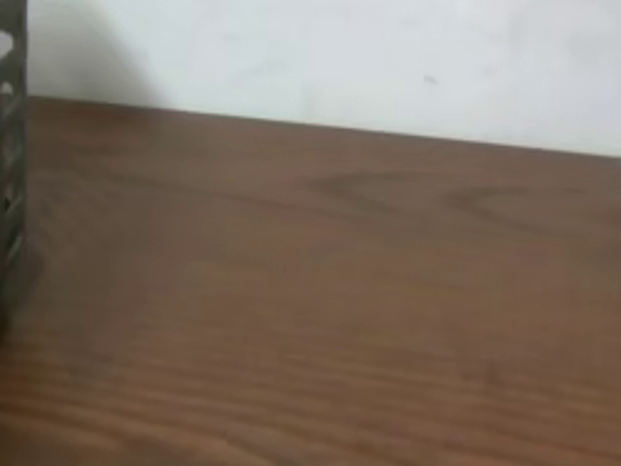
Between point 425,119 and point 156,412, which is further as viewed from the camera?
point 425,119

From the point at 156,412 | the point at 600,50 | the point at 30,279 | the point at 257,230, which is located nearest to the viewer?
the point at 156,412

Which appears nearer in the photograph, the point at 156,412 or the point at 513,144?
the point at 156,412

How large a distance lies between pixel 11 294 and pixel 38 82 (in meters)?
0.283

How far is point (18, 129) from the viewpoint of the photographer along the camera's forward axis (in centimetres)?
34.8

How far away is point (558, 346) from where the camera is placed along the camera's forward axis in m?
0.401

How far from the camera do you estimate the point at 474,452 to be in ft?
1.097

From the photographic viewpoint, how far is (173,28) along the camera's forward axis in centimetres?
60.1

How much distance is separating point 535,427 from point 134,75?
16.36 inches

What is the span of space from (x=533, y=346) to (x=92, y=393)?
8.41 inches

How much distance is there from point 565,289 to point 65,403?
272 millimetres

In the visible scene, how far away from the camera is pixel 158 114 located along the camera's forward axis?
618mm

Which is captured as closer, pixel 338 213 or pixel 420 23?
pixel 338 213

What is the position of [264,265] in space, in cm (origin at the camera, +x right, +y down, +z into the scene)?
(-2.5, 1.8, 44.8)

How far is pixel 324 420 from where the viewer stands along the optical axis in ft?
1.129

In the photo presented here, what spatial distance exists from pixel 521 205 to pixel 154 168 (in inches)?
9.66

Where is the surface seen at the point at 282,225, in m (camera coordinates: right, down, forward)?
(-0.017, -0.004, 0.485)

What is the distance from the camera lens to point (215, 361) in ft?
1.225

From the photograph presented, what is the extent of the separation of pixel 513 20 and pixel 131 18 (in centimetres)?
28.0

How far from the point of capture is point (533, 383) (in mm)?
375

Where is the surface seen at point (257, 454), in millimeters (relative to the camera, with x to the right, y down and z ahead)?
(-22, 90, 325)

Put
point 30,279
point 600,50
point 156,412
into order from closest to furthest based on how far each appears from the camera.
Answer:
point 156,412, point 30,279, point 600,50

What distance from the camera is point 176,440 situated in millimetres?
328
